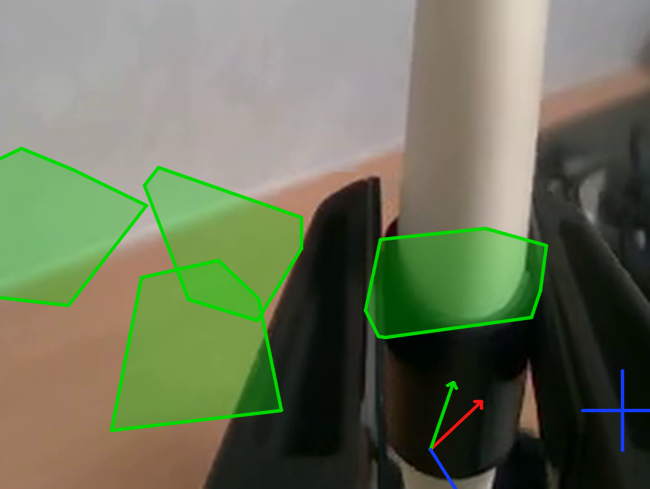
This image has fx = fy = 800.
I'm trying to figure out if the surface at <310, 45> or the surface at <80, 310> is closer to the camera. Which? the surface at <80, 310>
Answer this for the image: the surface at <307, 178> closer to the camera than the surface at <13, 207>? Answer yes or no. no
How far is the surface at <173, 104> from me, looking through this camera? 65.9 cm
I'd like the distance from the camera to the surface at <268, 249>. 67.8 cm
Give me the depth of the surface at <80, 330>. 57.5 cm
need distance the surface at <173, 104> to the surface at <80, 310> 18.2 cm
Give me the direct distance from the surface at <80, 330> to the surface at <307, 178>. 30.0 cm
